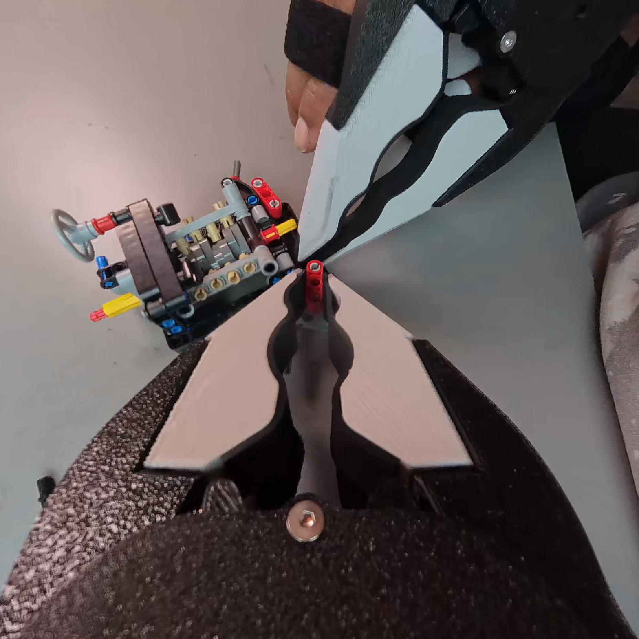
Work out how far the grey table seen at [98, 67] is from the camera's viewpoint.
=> About 24.8 centimeters
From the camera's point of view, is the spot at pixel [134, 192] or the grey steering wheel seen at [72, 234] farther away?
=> The spot at pixel [134, 192]
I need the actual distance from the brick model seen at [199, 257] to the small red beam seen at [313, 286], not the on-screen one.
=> About 5.5 centimeters
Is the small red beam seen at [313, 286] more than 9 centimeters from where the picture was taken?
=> Yes
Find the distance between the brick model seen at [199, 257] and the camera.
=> About 15.2 centimeters
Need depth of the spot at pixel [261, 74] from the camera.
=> About 24.9 centimeters
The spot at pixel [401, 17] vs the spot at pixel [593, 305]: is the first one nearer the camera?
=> Yes
